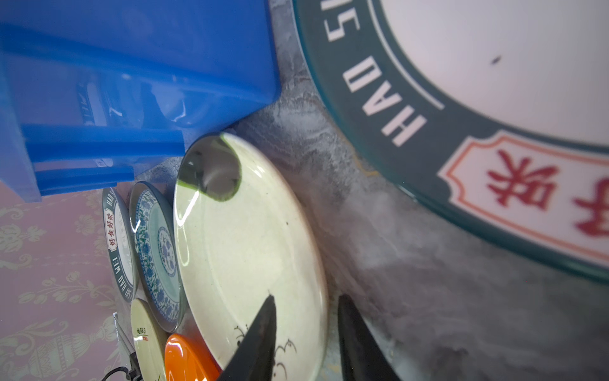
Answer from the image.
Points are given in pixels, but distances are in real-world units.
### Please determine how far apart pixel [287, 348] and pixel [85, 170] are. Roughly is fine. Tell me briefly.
The straight-line distance between pixel [287, 348] and pixel [85, 170] is 24 centimetres.

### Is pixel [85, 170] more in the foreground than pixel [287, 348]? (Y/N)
N

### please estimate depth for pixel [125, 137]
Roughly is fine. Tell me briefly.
The distance between the lens and pixel [125, 137] is 12 centimetres.

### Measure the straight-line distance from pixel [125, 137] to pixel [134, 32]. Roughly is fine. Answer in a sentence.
The real-world distance between pixel [125, 137] and pixel [134, 32] is approximately 8 centimetres.

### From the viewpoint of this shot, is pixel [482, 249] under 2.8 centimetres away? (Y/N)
N

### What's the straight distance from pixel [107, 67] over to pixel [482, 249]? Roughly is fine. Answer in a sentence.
The vector from pixel [107, 67] to pixel [482, 249] has a length of 12 centimetres.

